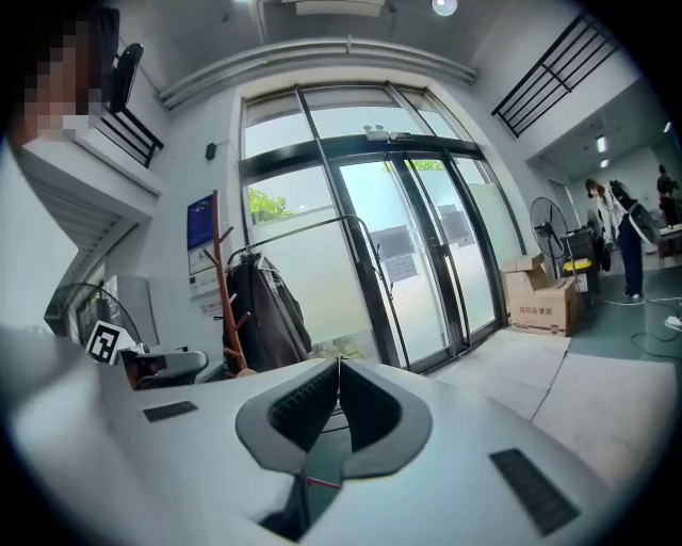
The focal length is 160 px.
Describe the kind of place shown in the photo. It is an indoor workspace with a high ceiling and a large glass entrance.
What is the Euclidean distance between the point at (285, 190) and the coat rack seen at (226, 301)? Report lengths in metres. About 1.41 meters.
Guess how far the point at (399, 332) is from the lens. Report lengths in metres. About 1.02 meters.
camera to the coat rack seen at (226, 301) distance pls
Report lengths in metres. About 0.58 meters.
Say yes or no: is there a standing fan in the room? Yes, there is.
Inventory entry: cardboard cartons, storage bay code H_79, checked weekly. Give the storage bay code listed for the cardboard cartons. H_79
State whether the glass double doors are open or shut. They are shut.
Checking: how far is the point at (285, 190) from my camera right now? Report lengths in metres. About 1.55 meters.
